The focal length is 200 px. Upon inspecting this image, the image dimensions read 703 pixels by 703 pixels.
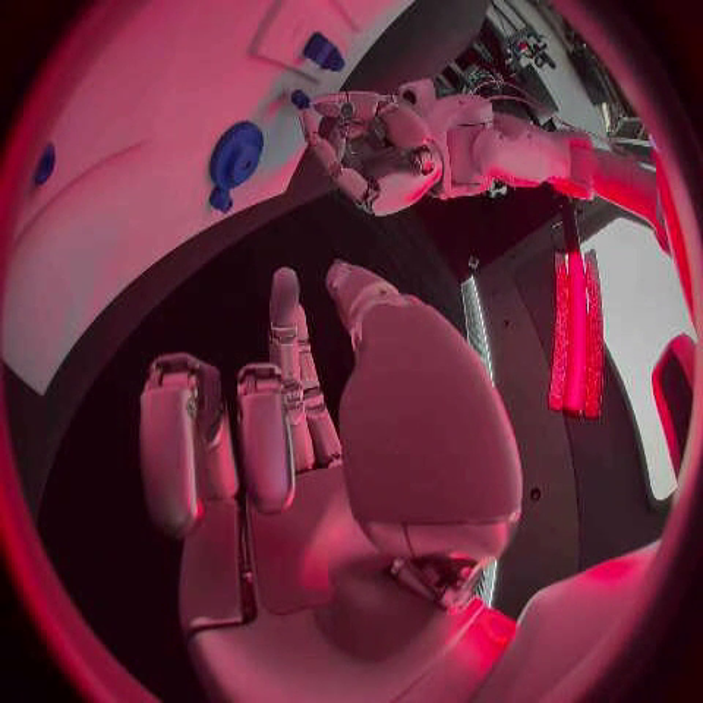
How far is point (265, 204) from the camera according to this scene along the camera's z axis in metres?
0.288

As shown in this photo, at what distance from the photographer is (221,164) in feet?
0.415

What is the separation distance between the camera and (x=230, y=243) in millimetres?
267

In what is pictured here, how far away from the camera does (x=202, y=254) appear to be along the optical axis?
21.8cm

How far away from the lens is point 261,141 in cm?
14.4

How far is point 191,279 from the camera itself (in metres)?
0.217

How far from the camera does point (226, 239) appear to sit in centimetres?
25.1

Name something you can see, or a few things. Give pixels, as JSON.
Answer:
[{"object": "white task board", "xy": [134, 177]}]

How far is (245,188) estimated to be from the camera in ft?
0.641

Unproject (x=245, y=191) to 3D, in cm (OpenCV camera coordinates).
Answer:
(-12.9, -16.1, 20.0)

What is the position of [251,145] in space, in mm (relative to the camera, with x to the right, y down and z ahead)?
(-90, -154, 134)
